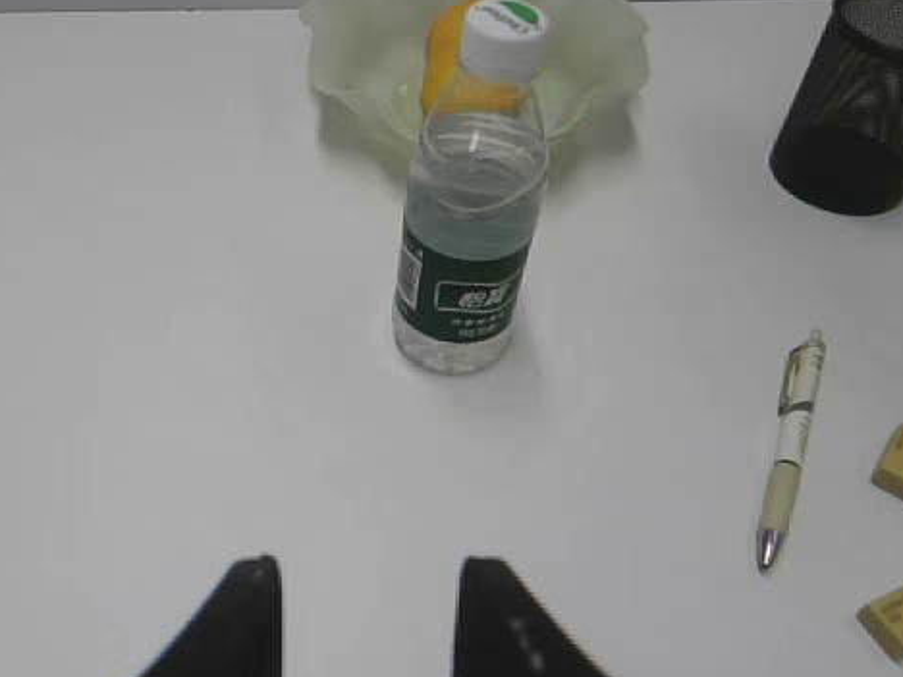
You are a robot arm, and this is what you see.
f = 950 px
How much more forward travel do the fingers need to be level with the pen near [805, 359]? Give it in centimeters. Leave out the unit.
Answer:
32.6
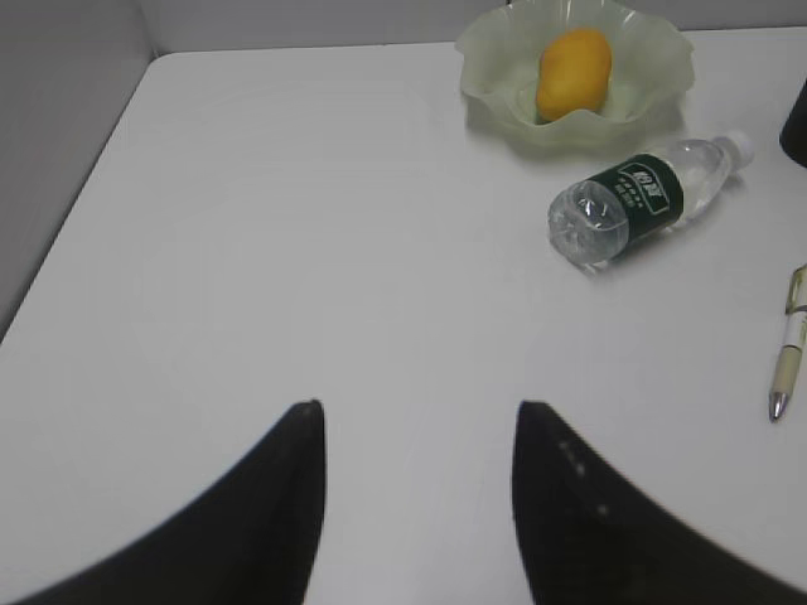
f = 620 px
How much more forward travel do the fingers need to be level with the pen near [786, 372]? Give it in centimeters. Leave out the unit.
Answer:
23.4
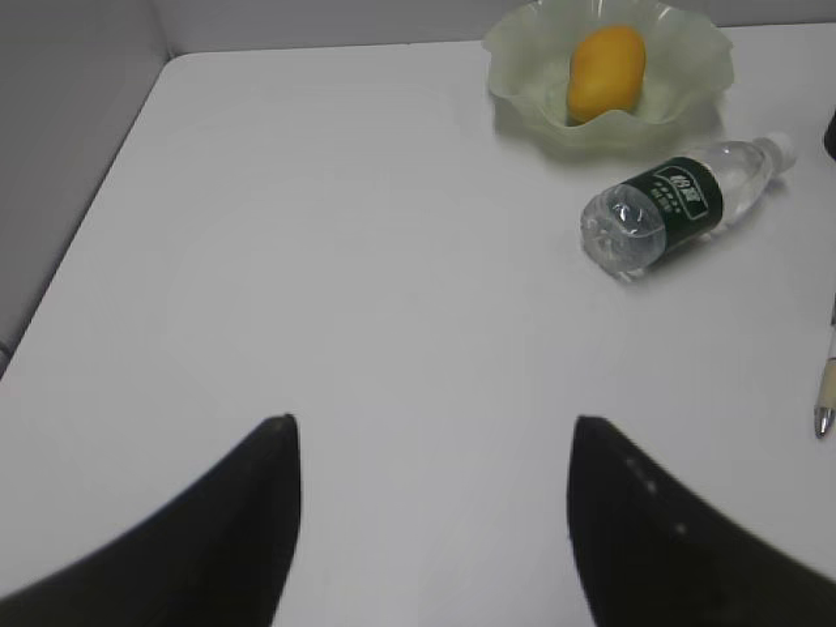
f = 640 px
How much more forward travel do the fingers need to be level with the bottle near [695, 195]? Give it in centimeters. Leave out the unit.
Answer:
31.9
